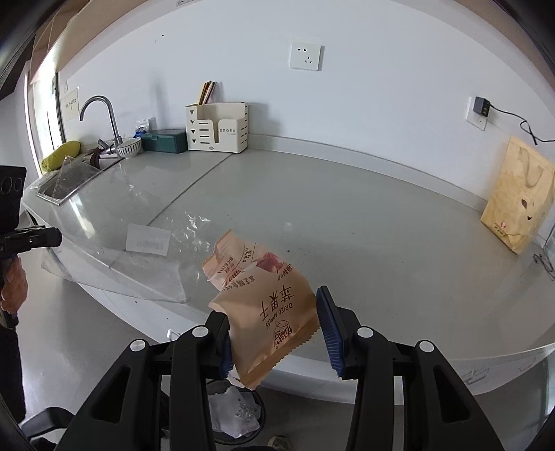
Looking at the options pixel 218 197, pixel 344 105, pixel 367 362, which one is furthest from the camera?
pixel 344 105

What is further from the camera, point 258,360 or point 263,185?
point 263,185

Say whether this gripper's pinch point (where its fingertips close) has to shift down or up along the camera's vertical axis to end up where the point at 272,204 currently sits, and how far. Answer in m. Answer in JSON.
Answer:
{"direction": "up", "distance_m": 0.105}

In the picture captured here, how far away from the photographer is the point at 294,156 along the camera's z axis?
2.161 feet

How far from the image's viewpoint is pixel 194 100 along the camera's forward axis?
2.072ft

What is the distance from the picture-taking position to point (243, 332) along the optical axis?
0.090 metres

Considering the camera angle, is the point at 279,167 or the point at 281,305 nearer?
the point at 281,305

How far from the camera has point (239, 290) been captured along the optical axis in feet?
0.337

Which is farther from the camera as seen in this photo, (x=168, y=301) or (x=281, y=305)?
(x=168, y=301)

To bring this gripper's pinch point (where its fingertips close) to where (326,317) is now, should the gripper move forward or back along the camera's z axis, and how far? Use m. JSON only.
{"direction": "back", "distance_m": 0.032}

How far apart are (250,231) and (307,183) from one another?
23.2 cm

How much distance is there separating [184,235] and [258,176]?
0.853 ft

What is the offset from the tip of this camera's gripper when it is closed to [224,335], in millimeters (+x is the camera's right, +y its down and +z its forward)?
(-25, 5, -46)

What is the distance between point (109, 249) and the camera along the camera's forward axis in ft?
1.011

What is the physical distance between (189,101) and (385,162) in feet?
2.414

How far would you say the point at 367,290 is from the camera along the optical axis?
0.290 metres

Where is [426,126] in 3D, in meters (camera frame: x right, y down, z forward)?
(0.461, -0.350, 0.486)

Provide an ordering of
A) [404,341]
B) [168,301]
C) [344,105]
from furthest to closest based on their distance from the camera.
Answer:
[344,105]
[168,301]
[404,341]

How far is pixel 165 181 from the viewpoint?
50.0 cm

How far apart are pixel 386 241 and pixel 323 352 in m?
0.246

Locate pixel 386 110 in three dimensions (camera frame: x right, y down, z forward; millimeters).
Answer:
(325, -388, 503)

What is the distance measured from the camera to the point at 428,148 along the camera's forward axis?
52.6 cm

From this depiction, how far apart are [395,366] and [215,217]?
1.247 feet

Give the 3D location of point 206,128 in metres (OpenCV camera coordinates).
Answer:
(-0.240, -0.360, 0.607)

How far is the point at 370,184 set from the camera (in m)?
0.554

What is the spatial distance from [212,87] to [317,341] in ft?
2.554

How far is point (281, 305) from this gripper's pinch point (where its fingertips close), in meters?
0.026
